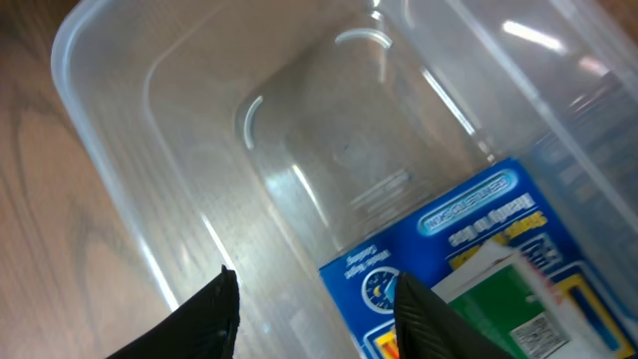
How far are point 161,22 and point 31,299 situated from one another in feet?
0.73

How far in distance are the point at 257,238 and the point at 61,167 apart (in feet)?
0.53

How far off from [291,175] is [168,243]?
95 mm

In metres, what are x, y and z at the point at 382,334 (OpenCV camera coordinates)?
(0.029, 0.069, 0.142)

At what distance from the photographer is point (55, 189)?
0.23 metres

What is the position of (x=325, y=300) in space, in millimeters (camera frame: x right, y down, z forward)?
(5, 70, 184)

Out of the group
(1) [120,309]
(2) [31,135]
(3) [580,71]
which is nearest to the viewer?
(3) [580,71]

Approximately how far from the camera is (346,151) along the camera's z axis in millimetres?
183

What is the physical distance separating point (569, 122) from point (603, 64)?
31 mm

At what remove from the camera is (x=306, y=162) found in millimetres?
189

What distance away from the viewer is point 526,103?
163 millimetres

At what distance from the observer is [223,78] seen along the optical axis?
0.669ft

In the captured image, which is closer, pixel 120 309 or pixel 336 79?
pixel 336 79

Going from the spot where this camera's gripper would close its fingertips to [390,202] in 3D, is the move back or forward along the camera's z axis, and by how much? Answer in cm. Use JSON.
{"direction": "forward", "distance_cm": 8.2}

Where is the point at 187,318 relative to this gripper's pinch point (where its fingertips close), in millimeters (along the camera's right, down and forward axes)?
(-26, -6, -28)

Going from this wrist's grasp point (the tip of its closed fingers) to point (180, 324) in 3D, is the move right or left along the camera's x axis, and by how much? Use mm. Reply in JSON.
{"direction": "left", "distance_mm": 27}

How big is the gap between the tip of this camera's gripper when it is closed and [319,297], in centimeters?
9.6

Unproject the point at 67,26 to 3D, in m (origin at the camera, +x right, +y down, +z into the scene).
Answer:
(-0.184, -0.112, 0.236)

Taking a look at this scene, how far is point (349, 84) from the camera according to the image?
0.605 ft

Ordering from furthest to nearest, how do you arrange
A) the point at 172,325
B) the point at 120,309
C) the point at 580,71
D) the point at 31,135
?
the point at 31,135 > the point at 120,309 > the point at 580,71 > the point at 172,325

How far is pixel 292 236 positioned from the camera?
19.0cm

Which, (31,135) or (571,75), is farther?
(31,135)

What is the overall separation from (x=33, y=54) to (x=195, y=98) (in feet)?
0.48

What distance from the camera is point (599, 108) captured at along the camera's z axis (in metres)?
0.15

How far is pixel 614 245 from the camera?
0.15 metres

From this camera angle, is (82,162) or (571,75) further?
(82,162)

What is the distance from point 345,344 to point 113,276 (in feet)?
0.53
